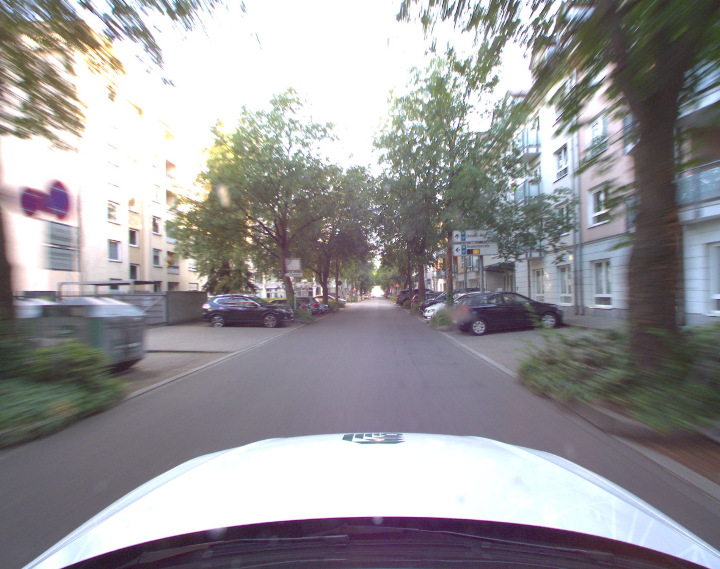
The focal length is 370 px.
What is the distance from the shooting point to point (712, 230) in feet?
32.5

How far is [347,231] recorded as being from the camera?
32.6 m

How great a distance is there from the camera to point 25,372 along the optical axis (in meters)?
5.16

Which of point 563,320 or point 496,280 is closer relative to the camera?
point 563,320

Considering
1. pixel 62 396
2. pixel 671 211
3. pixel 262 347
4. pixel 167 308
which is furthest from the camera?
pixel 167 308

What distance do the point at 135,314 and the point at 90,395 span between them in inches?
134

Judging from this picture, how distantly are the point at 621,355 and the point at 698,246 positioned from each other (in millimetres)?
9056

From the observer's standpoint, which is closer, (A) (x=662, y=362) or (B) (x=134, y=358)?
(A) (x=662, y=362)

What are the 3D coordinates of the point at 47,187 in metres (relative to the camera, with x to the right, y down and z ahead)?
(-4.27, -1.30, 5.15)

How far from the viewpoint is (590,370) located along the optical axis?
4.88 metres

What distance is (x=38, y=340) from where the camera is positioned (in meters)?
5.72

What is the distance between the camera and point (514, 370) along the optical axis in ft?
22.7

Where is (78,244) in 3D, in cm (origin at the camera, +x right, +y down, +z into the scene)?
(-420, -58, 560)

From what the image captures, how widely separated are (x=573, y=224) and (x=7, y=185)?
1554 centimetres

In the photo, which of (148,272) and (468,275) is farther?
(468,275)

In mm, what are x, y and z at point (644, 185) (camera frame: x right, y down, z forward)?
(3093, -1058, 3963)

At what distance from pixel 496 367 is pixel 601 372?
3.08 metres

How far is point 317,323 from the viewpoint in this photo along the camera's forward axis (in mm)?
21426

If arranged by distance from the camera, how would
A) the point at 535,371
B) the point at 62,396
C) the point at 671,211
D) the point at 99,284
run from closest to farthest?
1. the point at 671,211
2. the point at 62,396
3. the point at 535,371
4. the point at 99,284

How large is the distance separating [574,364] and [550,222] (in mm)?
9548

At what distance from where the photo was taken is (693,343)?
442 centimetres

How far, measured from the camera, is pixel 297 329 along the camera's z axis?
59.7 ft

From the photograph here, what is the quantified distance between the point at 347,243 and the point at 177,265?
17619mm
